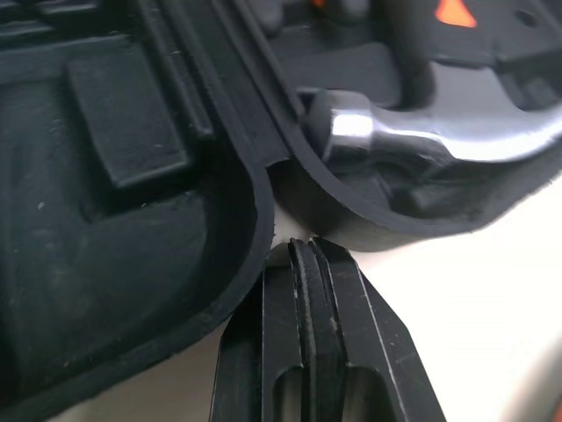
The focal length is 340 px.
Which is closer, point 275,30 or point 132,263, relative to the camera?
point 132,263

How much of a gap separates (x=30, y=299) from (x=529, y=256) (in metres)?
0.151

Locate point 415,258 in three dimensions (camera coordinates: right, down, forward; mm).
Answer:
(43, 14, 109)

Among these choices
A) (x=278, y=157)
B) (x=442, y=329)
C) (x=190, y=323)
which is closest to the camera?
(x=190, y=323)

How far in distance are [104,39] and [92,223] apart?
5.9 centimetres

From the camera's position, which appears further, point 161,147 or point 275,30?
point 275,30

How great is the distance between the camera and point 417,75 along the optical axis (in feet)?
0.348

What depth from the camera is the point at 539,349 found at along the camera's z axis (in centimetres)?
10.6

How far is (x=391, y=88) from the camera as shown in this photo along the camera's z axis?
110mm

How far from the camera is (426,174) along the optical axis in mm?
94

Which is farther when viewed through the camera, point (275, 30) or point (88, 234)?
point (275, 30)

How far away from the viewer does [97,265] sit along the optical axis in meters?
0.086

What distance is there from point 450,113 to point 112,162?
0.301ft

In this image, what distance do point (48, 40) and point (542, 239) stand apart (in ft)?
0.577

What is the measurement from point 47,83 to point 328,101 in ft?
0.270

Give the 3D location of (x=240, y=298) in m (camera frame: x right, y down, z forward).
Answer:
(-0.008, 0.016, 0.064)

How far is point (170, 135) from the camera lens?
0.298 feet

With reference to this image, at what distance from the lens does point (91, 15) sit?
10.2 centimetres

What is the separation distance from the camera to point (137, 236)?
9.0 centimetres

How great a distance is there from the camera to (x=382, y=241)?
0.293ft

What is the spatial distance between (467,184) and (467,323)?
0.043 m

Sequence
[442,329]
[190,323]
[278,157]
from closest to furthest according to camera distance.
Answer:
[190,323], [278,157], [442,329]

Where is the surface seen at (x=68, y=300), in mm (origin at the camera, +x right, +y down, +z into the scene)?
(-52, 21, 84)
